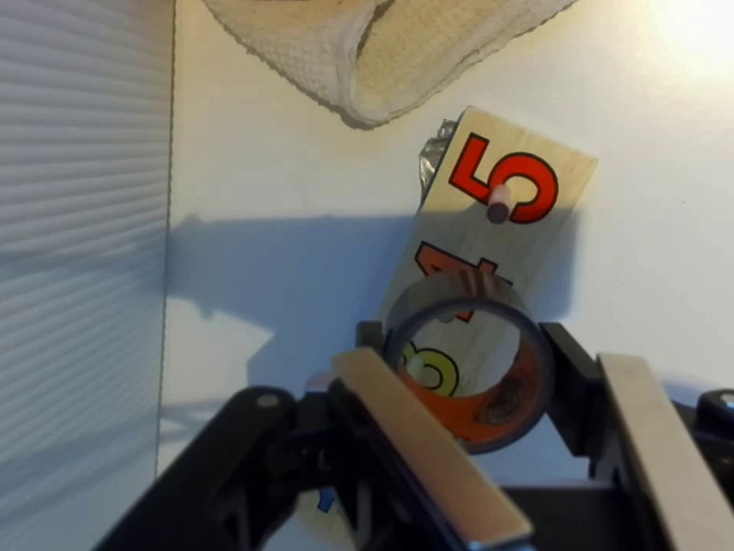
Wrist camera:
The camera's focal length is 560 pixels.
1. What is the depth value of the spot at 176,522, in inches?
about 3.1 in
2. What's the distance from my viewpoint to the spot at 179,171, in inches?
about 10.6 in
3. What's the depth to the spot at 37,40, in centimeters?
about 17.6 cm
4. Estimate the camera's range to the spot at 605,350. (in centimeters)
about 23.7 cm
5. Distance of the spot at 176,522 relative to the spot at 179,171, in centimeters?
about 21.9 cm
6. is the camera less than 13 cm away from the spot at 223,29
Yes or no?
no
